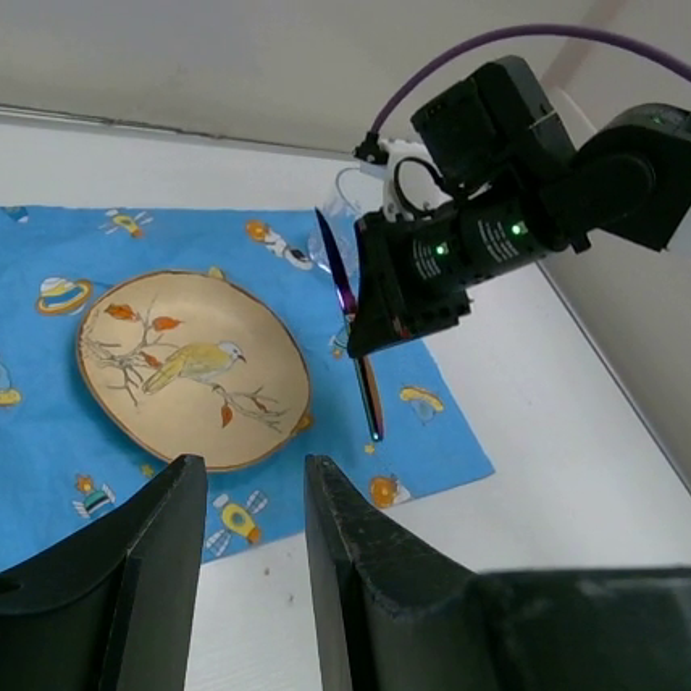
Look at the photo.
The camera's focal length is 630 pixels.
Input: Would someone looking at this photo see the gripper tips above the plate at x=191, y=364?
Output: no
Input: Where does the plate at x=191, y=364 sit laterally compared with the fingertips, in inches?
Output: left 2.6 in
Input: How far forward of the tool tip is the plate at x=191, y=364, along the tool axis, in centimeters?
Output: 28.1 cm
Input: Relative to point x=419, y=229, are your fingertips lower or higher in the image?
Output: lower
